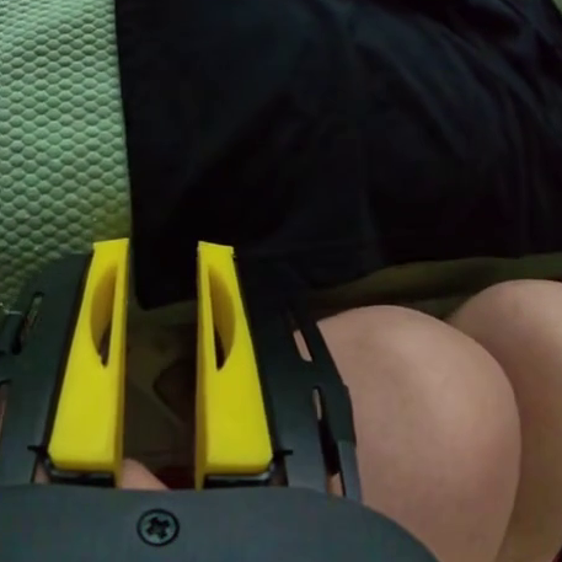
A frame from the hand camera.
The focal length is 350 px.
A string stretched from the black t-shirt at (x=331, y=73) to the green bed at (x=0, y=134) would measure 25.1 centimeters.
Comparing the green bed at (x=0, y=134) with the black t-shirt at (x=331, y=73), the nearer to the camera is the green bed.
The spot at (x=477, y=223) sits deeper in the scene than the spot at (x=189, y=119), by 10.5 centimeters.
Measured from the camera, the farther of the spot at (x=185, y=282) and the spot at (x=437, y=129) is the spot at (x=437, y=129).
